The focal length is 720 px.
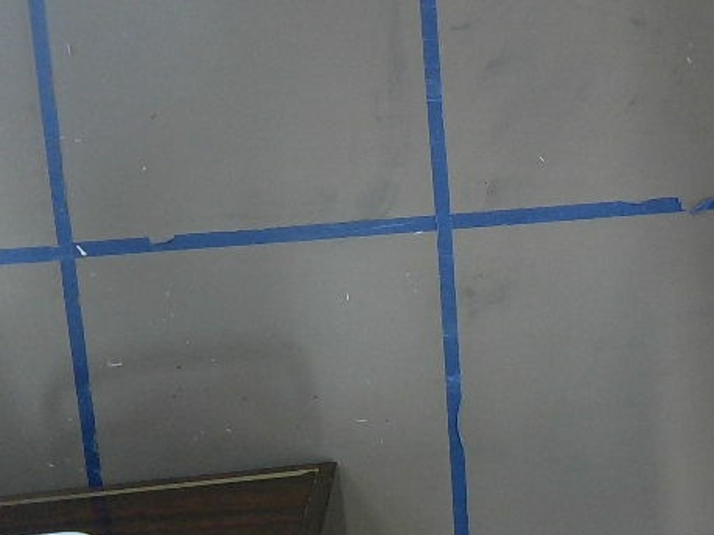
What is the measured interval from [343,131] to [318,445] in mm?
207

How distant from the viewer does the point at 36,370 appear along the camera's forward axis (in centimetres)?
48.8

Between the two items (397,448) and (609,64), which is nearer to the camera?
(609,64)

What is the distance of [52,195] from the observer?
1.564 ft

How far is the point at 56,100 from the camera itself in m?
0.471

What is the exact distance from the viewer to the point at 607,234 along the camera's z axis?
1.509ft

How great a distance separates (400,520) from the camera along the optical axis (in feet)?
1.590

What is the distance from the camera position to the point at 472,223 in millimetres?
464

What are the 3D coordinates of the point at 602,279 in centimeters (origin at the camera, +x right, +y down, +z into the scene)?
(16.0, 0.8, 46.3)

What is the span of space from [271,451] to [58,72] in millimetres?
278

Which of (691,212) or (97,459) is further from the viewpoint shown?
(97,459)

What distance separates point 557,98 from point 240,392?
280 millimetres

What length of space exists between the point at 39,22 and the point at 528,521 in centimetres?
45.2

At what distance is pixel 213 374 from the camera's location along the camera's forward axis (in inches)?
18.97

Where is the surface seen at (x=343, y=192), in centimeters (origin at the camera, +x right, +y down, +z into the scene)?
(-0.9, -4.8, 46.6)

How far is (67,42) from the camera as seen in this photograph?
46.7 cm

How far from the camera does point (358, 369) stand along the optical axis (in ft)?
1.564

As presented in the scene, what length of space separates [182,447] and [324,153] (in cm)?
21.7

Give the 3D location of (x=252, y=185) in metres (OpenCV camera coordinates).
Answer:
(-0.066, -0.052, 0.469)

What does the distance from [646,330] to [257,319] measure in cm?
25.6
